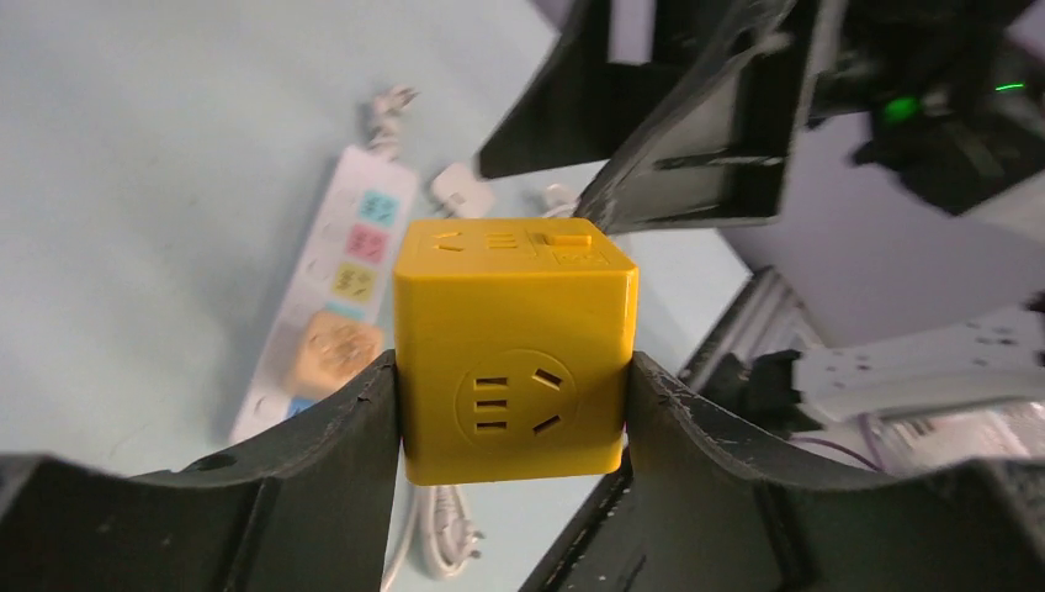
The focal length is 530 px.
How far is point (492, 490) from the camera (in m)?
0.503
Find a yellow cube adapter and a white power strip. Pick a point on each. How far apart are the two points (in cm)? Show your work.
Yellow cube adapter: pixel (516, 289), depth ≈ 12.1 cm
White power strip: pixel (346, 259), depth ≈ 48.5 cm
Difference in the image plane ≈ 16.5 cm
Depth difference = 48.5 - 12.1 = 36.4 cm
Distance = sqrt(difference in the image plane^2 + depth difference^2) = sqrt(16.5^2 + 36.4^2) = 40.0 cm
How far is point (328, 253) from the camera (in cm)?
47.8
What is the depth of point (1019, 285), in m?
0.650
